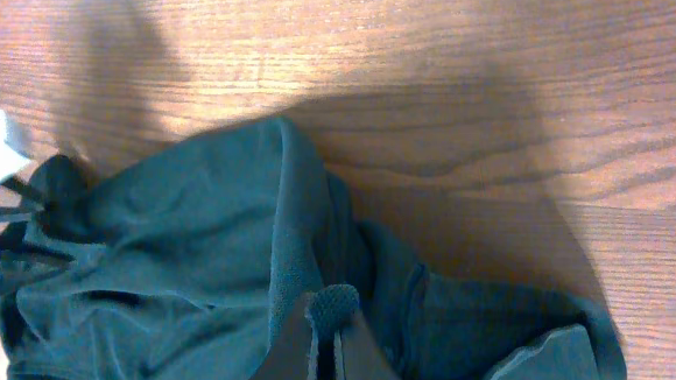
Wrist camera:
**Question:** Which one is deeper in the image, point column 150, row 86 or point column 462, row 141?
**Answer:** point column 150, row 86

**Question:** Distance from point column 105, row 181 to point column 229, row 275? [centimetres] Leave out the unit.
**Answer:** 16.6

**Question:** How far away from the viewer does point column 462, row 363 sit? [centimetres] Leave out the unit.
**Answer:** 28.1

**Question:** Give me the range from the camera to point column 229, row 275. [centimetres] Leave out the unit.
**Answer:** 32.3

**Question:** Which is the closer of the two, point column 105, row 181 or point column 382, row 192?
**Answer:** point column 382, row 192

**Question:** Is point column 195, row 253 less than 20 cm away from where the picture was taken? Reply YES or NO.
**Answer:** NO

